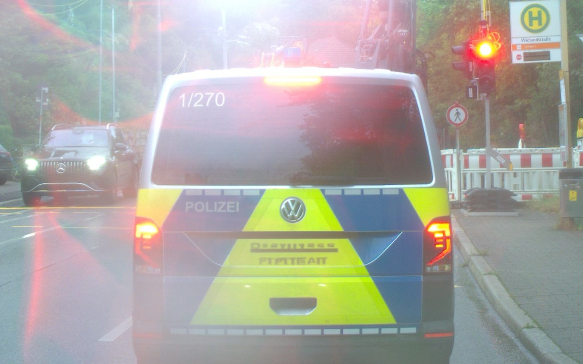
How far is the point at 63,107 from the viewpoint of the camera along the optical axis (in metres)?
43.9

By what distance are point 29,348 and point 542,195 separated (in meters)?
15.7

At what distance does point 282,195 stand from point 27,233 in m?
13.4

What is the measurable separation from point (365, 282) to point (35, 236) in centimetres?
1297

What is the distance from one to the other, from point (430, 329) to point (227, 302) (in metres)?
1.10

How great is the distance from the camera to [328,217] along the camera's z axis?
23.0 feet

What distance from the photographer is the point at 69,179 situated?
27921 millimetres

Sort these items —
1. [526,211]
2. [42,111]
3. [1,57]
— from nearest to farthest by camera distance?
[526,211] → [1,57] → [42,111]

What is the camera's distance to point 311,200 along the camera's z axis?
22.9 ft

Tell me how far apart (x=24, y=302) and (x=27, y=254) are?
14.9 ft

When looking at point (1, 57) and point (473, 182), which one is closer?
point (473, 182)

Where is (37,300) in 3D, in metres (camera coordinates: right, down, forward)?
(-2.41, 1.12, 12.44)

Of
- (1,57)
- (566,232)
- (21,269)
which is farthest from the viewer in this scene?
(1,57)

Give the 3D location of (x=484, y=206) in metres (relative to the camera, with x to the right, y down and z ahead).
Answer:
(3.28, 0.42, 22.13)

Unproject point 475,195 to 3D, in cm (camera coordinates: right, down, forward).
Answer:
(318, 22, 2255)

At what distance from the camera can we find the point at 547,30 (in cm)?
1902

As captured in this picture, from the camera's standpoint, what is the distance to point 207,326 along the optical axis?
23.1ft

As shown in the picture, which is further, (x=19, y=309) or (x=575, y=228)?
(x=575, y=228)

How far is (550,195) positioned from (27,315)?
47.1 feet

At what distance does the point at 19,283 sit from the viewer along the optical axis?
13.8 m

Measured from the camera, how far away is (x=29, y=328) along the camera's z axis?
34.9ft

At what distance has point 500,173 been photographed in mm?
22568

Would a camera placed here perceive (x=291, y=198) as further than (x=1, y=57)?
No
